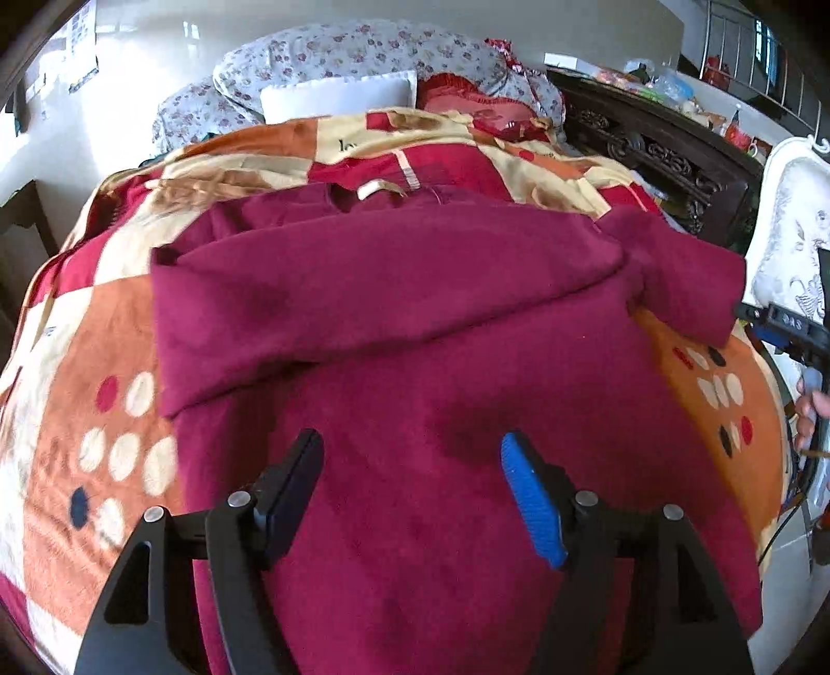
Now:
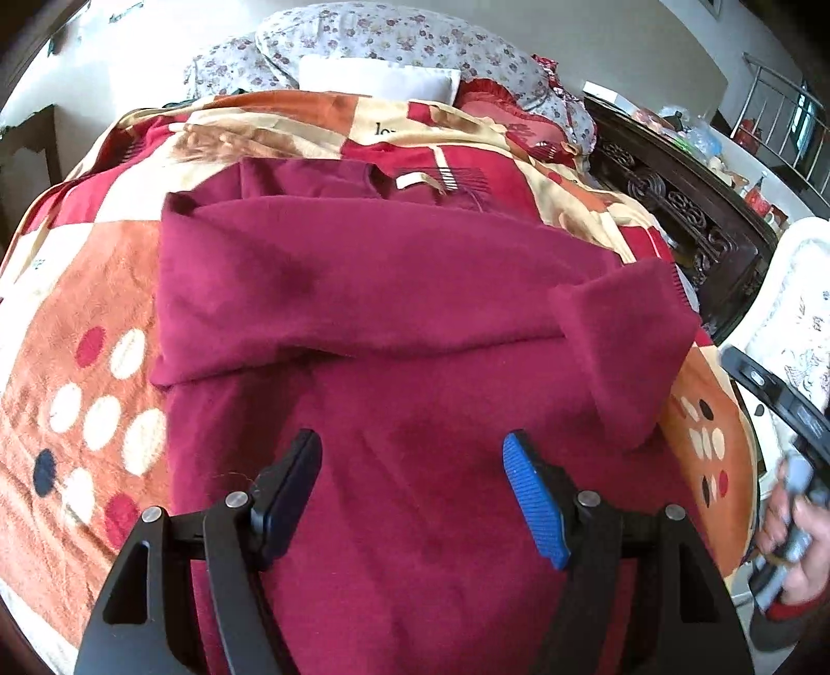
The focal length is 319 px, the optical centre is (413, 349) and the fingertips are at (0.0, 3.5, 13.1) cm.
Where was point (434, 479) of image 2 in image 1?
[433, 461]
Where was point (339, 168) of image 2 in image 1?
[300, 194]
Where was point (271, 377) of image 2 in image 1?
[261, 391]
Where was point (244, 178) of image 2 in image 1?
[215, 222]
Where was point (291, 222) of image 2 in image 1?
[261, 252]
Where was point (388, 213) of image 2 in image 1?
[350, 225]
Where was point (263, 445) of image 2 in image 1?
[264, 451]
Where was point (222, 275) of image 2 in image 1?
[206, 311]
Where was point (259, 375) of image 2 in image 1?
[253, 390]
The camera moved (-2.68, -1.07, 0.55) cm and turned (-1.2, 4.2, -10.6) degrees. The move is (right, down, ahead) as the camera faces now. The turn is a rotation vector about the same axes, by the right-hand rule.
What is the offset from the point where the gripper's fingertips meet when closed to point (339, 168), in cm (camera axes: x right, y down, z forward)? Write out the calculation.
Match in image 1: (300, 194)
Lens distortion: large, but it has little effect on this depth
Without the rotation = (300, 194) rotated by (1.2, -4.2, 10.6) degrees = (304, 160)
Parallax in x = 304 - 339 = -35 px
Pixels from centre = 304 - 413 = -109 px
Depth = (focal length × move right - pixels from centre × move ahead) / parallax = (319 × (-2.68) - (-109) × 0.55) / (-35) = (-854.92 - (-59.95)) / (-35) = -794.97 / (-35) = 22.7 cm
Right of the camera ≈ -6.0 cm
Down from the camera ≈ -14.9 cm
From the fingertips = (right, down, depth) - fingertips = (-6.0, -14.9, 22.7) - (0.0, 3.5, 13.1) = (-6.0, -18.4, 9.6) cm
Would closing now pinch that exact spot? no
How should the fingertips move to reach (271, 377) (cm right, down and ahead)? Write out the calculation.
Match in image 1: (261, 391)
Lens distortion: too large to triangulate
Depth by eye ≈ 15.3 cm
Right of the camera ≈ -7.3 cm
Down from the camera ≈ 1.5 cm
From the fingertips = (right, down, depth) - fingertips = (-7.3, 1.5, 15.3) - (0.0, 3.5, 13.1) = (-7.3, -2.0, 2.2) cm
Would closing now pinch that exact spot? no
